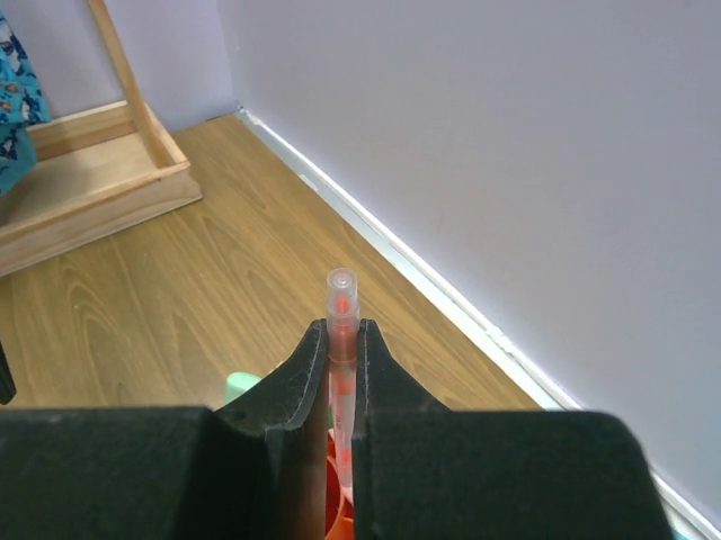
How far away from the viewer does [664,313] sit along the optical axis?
0.31 metres

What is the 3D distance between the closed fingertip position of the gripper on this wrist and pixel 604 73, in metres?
0.24

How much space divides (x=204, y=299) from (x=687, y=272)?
1.438 ft

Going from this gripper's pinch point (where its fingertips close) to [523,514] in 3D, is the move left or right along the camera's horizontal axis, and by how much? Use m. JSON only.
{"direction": "right", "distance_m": 0.017}

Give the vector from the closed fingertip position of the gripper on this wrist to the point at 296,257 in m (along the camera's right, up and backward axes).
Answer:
(-0.074, 0.038, -0.383)

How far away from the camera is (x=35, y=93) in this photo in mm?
519

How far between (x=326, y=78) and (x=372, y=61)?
0.10 metres

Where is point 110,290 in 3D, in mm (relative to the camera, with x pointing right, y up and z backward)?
(-285, -21, -496)

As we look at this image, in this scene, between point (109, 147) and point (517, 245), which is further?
point (109, 147)

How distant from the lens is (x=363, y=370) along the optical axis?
0.10m

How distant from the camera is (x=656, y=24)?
9.34 inches

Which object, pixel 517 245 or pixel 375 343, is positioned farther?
pixel 517 245

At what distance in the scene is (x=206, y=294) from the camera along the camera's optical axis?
494 millimetres

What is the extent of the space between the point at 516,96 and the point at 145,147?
1.887 feet

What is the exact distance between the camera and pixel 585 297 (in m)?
0.36

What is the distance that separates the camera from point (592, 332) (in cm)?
36.8

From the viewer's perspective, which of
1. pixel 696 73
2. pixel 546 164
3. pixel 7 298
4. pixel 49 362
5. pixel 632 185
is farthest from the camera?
pixel 7 298

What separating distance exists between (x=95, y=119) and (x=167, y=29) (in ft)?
0.58

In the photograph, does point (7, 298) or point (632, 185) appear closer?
point (632, 185)

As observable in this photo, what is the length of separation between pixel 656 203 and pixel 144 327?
18.39 inches

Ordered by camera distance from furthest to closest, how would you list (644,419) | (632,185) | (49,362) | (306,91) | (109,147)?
(109,147) → (306,91) → (49,362) → (644,419) → (632,185)

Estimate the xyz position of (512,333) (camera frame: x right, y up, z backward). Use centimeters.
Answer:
(15.3, -6.3, -45.6)

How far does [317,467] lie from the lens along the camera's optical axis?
79mm

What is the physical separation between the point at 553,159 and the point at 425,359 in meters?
0.22

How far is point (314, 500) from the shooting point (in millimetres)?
76

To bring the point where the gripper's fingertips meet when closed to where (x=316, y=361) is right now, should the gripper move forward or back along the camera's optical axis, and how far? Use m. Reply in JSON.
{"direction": "back", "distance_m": 0.044}

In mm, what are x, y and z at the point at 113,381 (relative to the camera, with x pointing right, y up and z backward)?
(-240, -105, -421)
